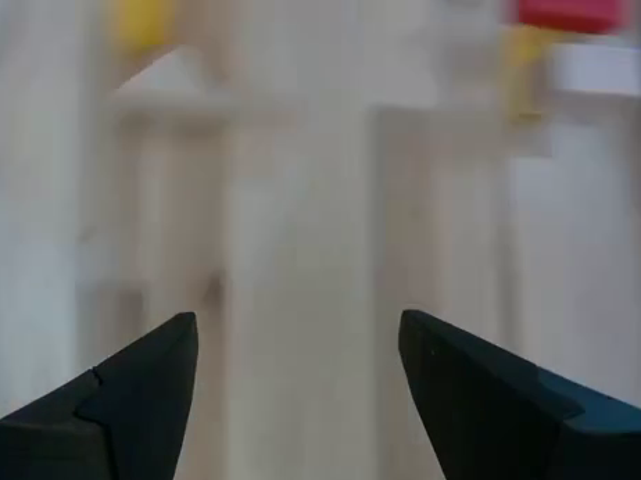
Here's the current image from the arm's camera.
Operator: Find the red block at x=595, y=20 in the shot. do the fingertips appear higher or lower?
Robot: The fingertips are lower in the shot.
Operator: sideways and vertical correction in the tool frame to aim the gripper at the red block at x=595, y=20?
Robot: Move the gripper 201 millimetres to the right and 98 millimetres up.
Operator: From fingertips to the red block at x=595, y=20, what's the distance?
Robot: Around 311 millimetres, I'd say.
